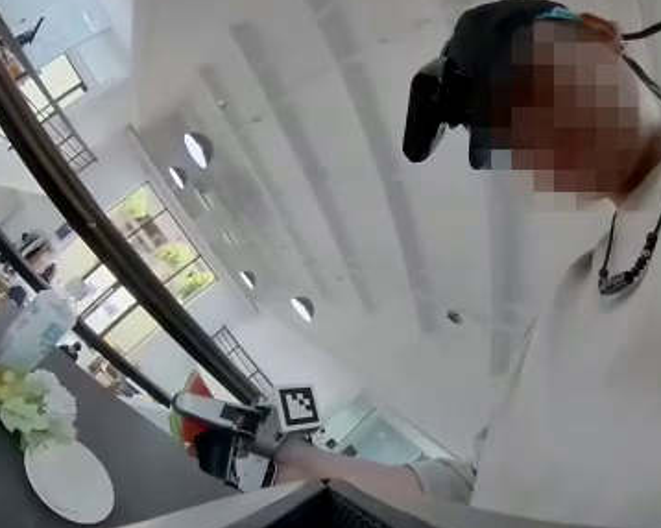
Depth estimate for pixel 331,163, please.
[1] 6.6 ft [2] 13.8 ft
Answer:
2
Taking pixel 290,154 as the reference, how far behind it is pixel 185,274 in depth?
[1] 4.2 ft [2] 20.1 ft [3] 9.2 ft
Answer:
3
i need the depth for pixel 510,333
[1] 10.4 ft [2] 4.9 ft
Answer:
1
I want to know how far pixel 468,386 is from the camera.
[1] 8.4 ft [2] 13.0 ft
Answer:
2
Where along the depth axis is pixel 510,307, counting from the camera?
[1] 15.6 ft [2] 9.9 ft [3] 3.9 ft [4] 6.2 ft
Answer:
2
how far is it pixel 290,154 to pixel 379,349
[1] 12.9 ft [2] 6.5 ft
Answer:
1
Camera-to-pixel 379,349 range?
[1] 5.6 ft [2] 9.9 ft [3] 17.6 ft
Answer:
3
